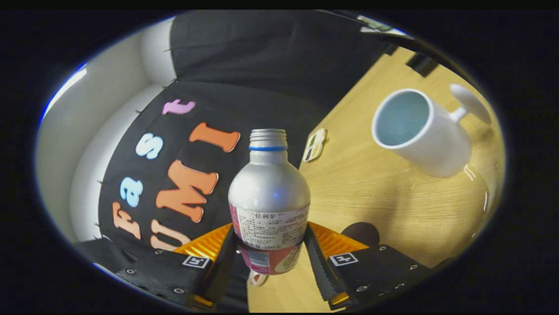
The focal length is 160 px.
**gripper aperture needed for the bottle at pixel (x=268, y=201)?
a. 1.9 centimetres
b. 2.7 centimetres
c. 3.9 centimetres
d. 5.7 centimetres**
d

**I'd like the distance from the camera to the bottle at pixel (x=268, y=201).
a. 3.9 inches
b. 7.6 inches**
a

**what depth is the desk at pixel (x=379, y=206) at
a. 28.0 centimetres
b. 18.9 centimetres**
b

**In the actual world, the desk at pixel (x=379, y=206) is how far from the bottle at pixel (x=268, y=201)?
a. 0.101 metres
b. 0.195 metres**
b

